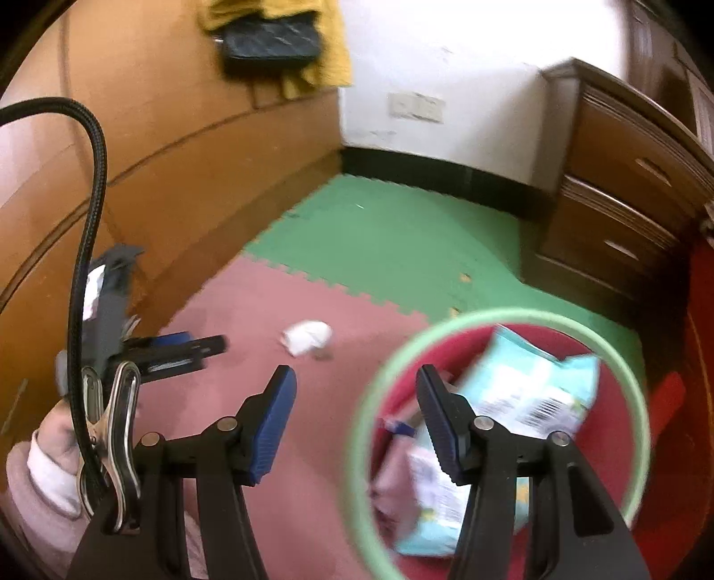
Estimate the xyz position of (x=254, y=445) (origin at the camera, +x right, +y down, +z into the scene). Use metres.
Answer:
(-0.030, 0.043, 0.068)

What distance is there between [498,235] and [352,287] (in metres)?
0.453

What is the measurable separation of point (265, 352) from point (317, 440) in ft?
0.608

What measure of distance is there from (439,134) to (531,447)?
890mm

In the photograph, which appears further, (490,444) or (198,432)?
(198,432)

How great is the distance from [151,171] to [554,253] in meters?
0.797

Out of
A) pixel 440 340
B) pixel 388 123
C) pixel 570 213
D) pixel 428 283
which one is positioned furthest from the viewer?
pixel 388 123

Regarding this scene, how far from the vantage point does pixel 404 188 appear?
882mm

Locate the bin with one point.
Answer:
(624, 370)

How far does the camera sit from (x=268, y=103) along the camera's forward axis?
51.3 cm

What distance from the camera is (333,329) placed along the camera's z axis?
49.8 centimetres

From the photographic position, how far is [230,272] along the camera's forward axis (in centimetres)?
61.8

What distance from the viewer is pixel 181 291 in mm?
536

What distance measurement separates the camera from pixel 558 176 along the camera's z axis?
368mm

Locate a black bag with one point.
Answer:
(276, 40)

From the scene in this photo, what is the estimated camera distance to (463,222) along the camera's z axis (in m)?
0.730

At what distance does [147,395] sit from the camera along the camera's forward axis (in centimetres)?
39.5

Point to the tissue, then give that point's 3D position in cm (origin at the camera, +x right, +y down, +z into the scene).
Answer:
[307, 337], at (-8.4, 6.4, 45.7)

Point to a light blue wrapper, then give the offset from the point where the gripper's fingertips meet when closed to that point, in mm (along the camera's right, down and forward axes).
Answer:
(531, 392), offset (124, 31, 31)

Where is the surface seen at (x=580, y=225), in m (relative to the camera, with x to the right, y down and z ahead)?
(0.435, -0.144, 0.388)

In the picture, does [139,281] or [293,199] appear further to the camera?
[293,199]
